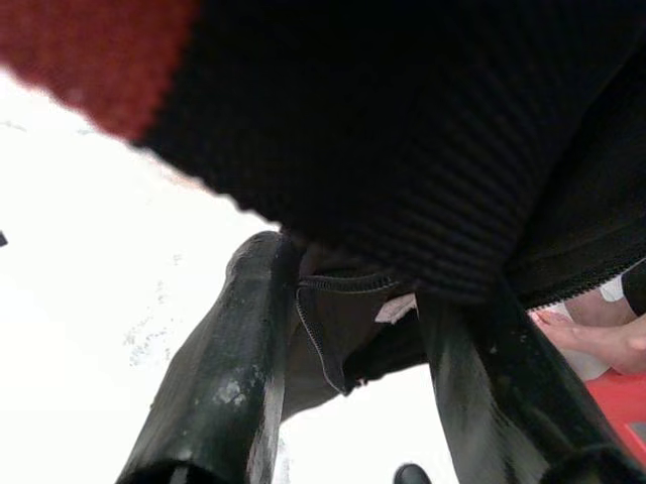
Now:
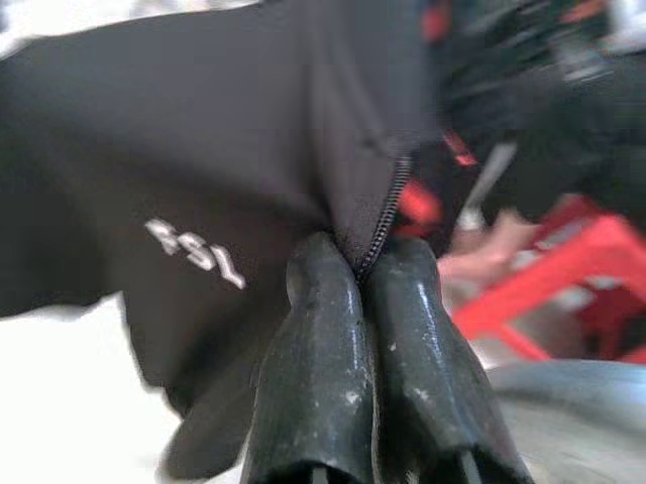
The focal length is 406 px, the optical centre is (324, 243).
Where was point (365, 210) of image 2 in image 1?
moved
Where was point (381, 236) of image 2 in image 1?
moved
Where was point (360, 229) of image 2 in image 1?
moved
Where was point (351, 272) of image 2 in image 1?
on the gripper
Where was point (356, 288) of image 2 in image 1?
on the gripper
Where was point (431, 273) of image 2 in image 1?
on the gripper
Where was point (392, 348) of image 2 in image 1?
on the gripper
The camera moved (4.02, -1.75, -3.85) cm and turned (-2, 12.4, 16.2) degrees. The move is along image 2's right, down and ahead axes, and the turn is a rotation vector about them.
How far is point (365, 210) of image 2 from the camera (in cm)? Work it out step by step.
Same point in image 1: it moved, so can't triangulate
Estimated depth ≈ 8.4 cm
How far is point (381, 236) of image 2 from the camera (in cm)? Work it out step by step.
Same point in image 1: it moved, so can't triangulate
Estimated depth ≈ 8.2 cm
